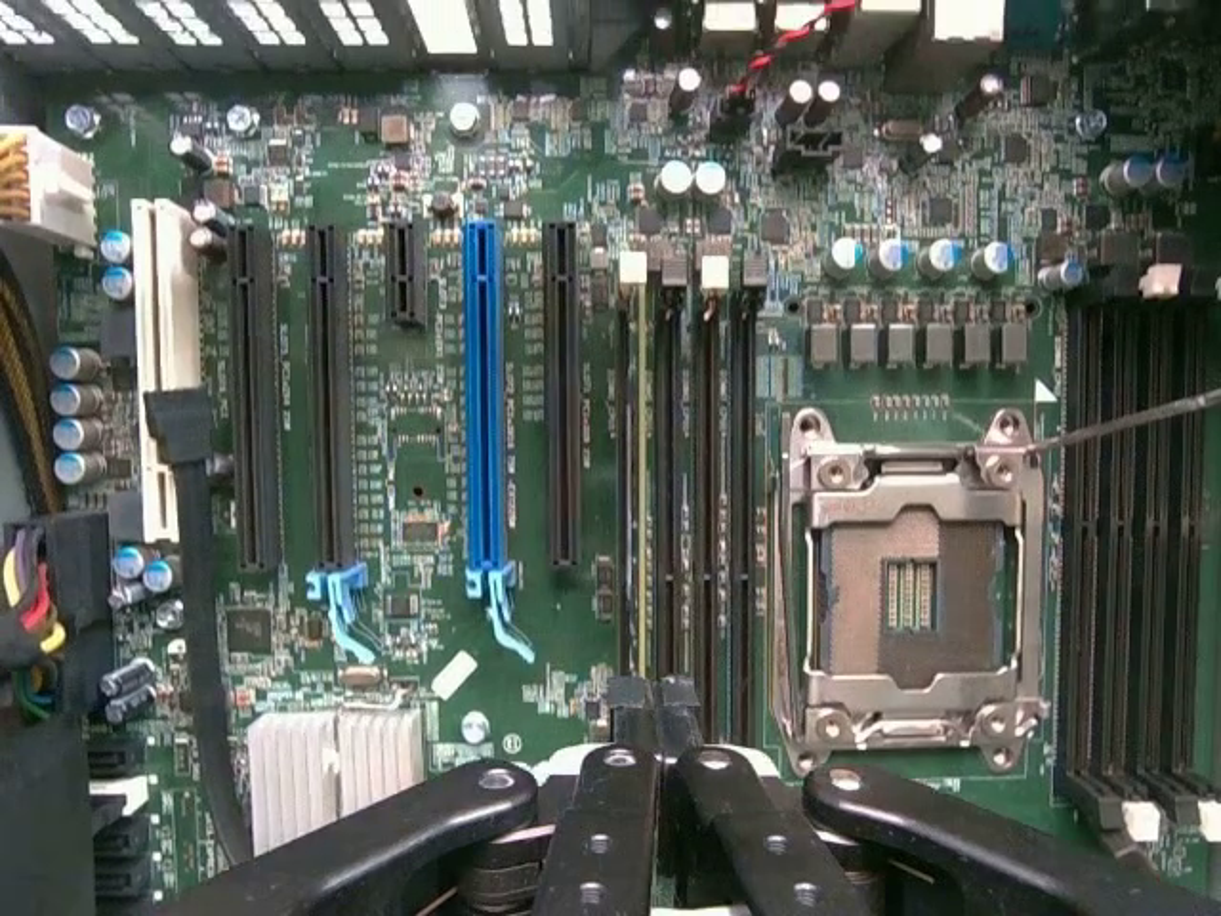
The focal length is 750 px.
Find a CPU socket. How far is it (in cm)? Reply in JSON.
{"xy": [912, 605], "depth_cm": 21.0}
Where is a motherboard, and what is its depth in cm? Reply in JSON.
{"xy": [655, 371], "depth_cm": 20.4}
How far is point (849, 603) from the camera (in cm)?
20.8
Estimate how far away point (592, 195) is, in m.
0.203
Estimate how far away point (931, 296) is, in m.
0.207
